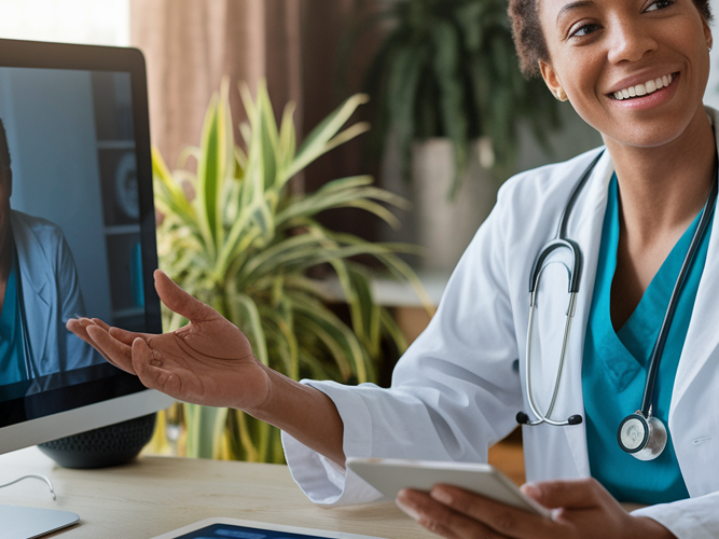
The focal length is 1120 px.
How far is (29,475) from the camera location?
52.3 inches

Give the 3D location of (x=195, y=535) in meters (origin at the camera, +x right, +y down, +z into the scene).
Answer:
(-0.16, 0.26, 1.10)

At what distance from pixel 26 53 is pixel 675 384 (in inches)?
31.1

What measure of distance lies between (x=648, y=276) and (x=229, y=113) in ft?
5.39

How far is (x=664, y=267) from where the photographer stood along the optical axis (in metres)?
1.39

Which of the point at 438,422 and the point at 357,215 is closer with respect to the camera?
the point at 438,422

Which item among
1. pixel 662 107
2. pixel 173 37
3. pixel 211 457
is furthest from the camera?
pixel 173 37

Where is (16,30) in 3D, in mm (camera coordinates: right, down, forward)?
(-735, -516, 2487)

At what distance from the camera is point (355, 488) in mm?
1198

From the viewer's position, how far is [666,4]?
1417 millimetres

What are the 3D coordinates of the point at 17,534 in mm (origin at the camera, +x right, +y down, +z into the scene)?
(-331, 258, 1136)

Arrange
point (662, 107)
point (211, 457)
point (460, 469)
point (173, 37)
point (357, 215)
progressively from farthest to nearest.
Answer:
point (357, 215) > point (173, 37) > point (211, 457) > point (662, 107) > point (460, 469)

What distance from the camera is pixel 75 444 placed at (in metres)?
1.39

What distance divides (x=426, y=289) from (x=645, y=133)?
1.55 m

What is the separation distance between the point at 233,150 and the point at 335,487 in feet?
4.85

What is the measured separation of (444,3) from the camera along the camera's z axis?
3061 millimetres

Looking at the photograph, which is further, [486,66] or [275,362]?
[486,66]

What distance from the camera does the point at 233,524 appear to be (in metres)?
1.14

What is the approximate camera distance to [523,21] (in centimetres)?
162

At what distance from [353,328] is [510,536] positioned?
6.81 feet

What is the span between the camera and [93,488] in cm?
132

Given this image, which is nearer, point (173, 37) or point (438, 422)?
point (438, 422)

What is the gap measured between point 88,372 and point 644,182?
2.43 ft
